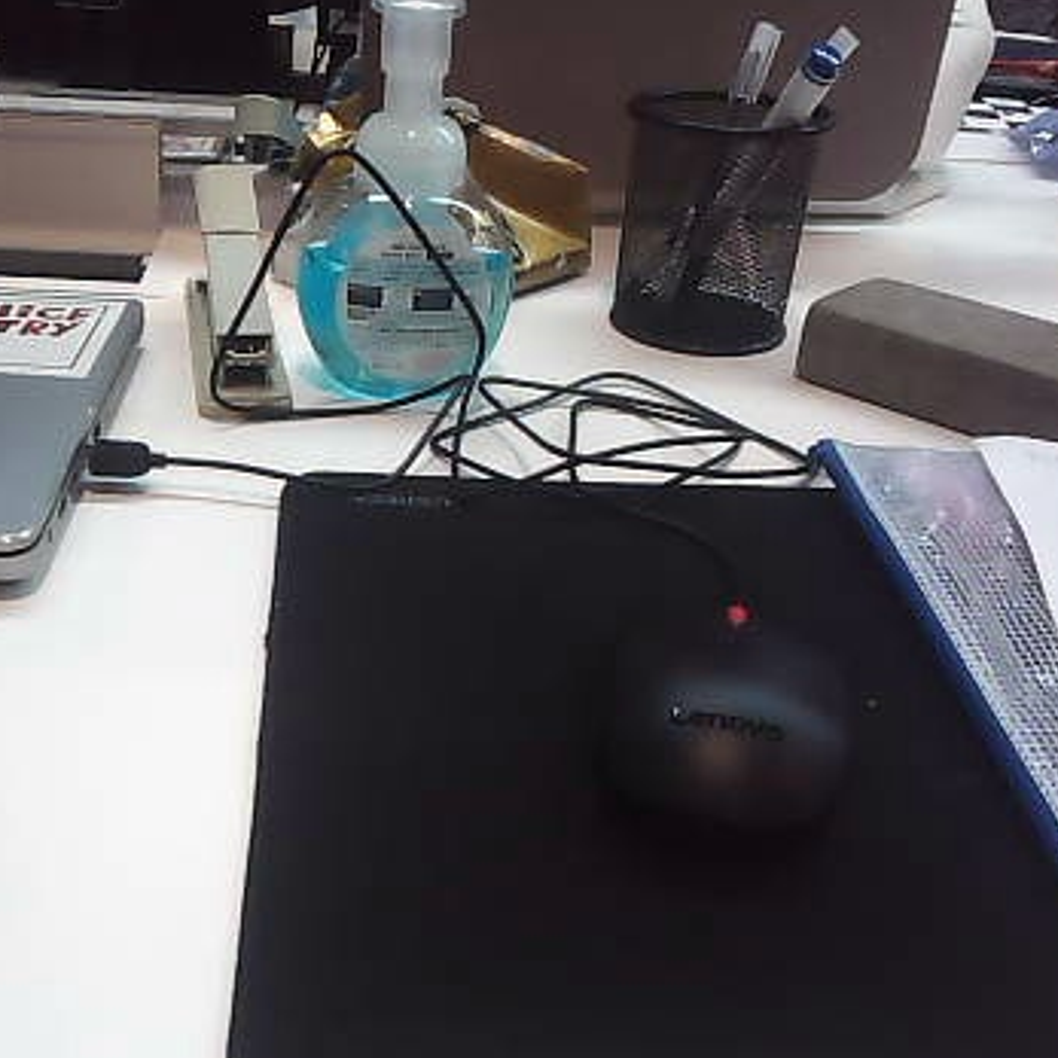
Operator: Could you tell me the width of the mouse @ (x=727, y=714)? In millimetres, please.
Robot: 60 mm.
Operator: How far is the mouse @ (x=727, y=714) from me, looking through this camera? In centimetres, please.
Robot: 34 cm.
